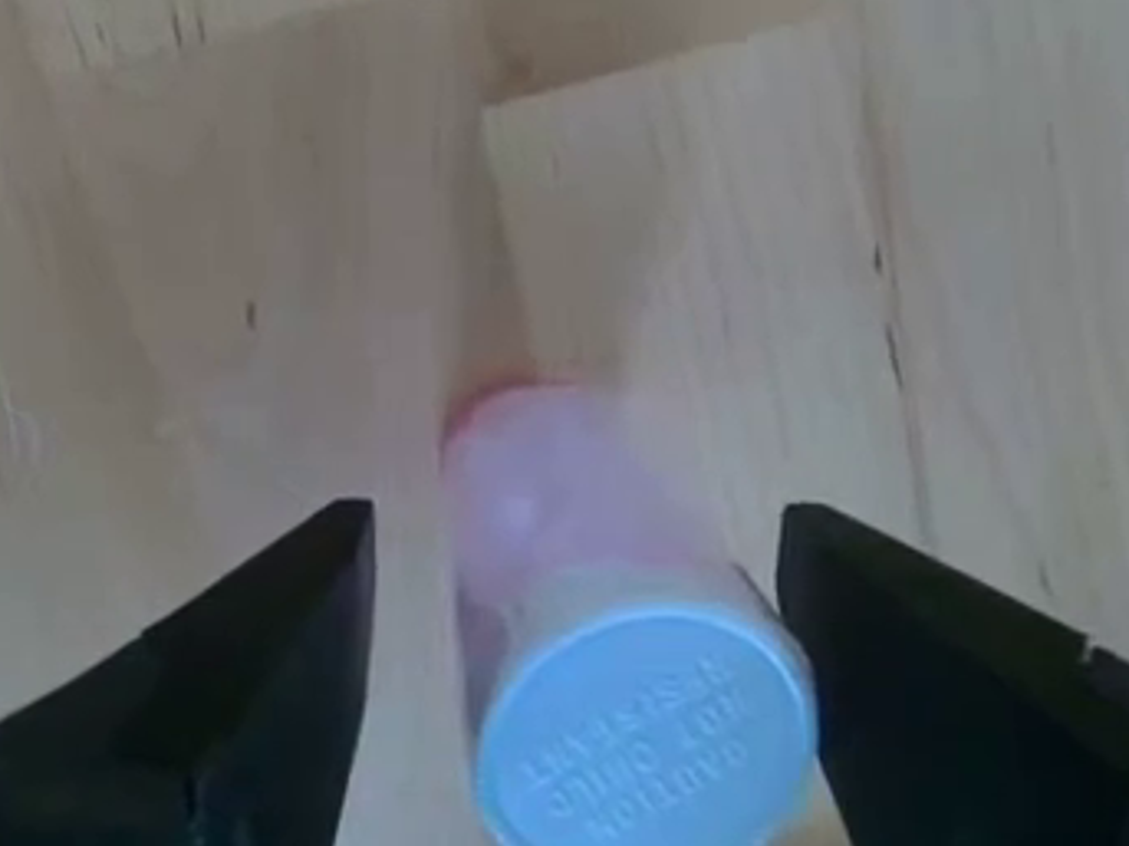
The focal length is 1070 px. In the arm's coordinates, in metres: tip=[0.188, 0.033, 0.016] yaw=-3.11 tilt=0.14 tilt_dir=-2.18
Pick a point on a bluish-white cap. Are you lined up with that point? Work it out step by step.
Bluish-white cap: pixel (650, 739)
Where the gripper would land: (584, 541)
Gap right in the image ≈ 0.000 m
Gap up in the image ≈ -0.002 m
Image right, in the arm's axes = (cos(yaw), sin(yaw)) = (cos(-3.11), sin(-3.11)) = (-1.000, -0.032)
Image up, in the arm's axes = (-sin(yaw), cos(yaw)) = (0.032, -1.000)
Move = gap right × image right + gap up × image up = 0.000 × (-1.000, -0.032) + (-0.002) × (0.032, -1.000) = (0.000, 0.002) m
Goal = tip + move = (0.188, 0.033) + (0.000, 0.002) = (0.188, 0.035) m
Distance to move = √(0.000² + 0.002²) = 0.002 m
Lined up (within 0.02 m)? 0.002 < 0.02, so yes
